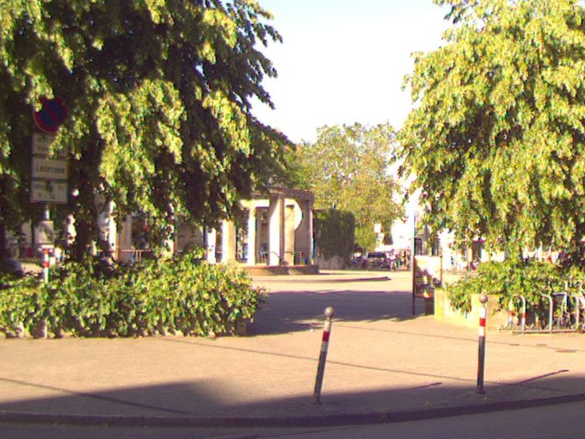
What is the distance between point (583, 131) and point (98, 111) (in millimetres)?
8929

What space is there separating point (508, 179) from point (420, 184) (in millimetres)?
2566

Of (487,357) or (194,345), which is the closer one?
(487,357)

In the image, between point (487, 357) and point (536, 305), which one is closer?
point (487, 357)

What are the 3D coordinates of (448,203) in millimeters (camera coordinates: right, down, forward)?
(2979, -294, 16102)

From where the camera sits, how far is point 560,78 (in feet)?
48.8

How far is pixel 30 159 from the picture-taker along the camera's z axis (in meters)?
13.7

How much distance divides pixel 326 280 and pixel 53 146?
15091 millimetres

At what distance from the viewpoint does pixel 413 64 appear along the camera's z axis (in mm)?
17253

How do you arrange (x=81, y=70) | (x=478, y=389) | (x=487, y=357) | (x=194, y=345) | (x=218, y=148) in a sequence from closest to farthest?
(x=478, y=389)
(x=487, y=357)
(x=194, y=345)
(x=81, y=70)
(x=218, y=148)

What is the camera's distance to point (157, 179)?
48.8ft

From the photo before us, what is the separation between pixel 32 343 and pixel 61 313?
1367 mm

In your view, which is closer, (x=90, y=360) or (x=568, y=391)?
(x=568, y=391)

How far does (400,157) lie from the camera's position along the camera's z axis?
18242mm

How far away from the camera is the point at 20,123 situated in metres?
16.2

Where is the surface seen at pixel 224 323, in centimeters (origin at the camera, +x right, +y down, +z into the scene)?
(-112, 167, 1446)

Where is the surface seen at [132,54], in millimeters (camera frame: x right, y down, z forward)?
(-2436, -2444, 13573)

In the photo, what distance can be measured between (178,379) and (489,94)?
8.59 meters

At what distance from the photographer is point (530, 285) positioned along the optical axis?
15.6m

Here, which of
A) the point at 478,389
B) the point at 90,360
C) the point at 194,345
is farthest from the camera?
the point at 194,345

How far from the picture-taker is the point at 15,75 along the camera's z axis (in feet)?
42.3

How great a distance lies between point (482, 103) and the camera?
16.4 metres

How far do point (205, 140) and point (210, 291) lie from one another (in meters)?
2.78
